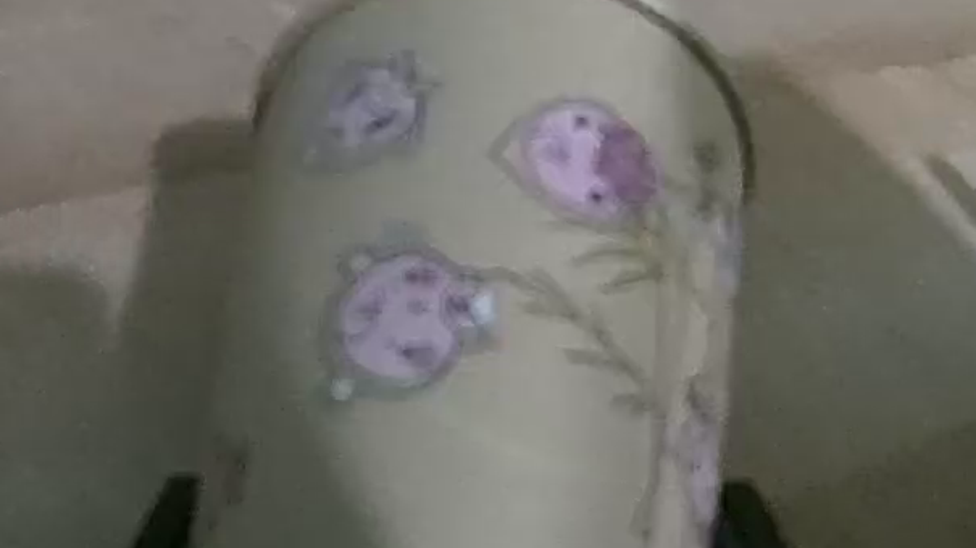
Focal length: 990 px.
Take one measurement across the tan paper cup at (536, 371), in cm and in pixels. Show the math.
Actual size ≈ 5.4 cm
Endpoints: (228, 331), (725, 397)
Size in pixels = √((725 - 228)² + (397 - 331)²) = 501 px
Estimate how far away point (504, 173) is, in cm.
10.4
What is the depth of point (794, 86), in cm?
22.4
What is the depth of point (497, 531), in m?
0.083
